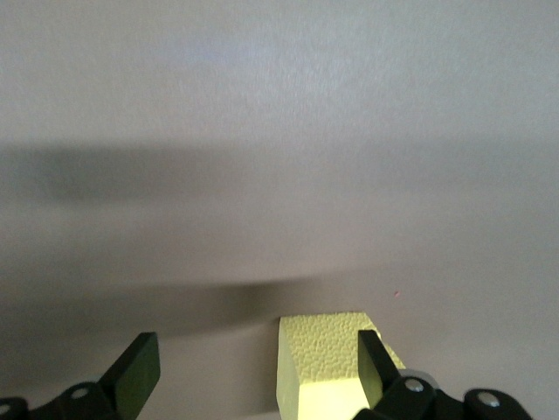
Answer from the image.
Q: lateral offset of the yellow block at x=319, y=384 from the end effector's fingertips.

Close to 2.9 cm right.

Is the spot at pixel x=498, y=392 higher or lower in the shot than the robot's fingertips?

In the shot, the spot at pixel x=498, y=392 appears lower than the robot's fingertips.

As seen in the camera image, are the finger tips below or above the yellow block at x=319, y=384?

In the camera image, the finger tips are above the yellow block at x=319, y=384.

